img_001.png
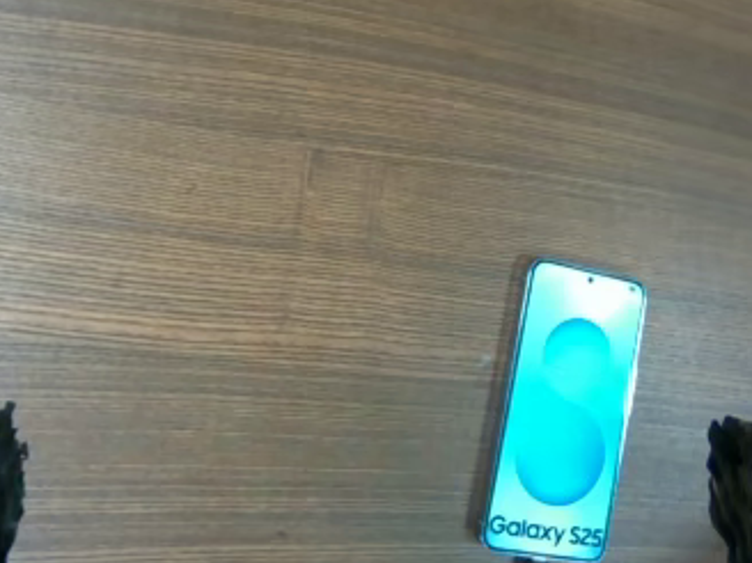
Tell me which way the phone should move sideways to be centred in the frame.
left
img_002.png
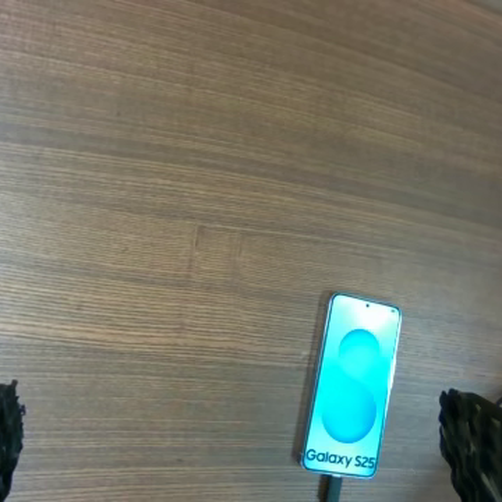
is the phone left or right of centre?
right
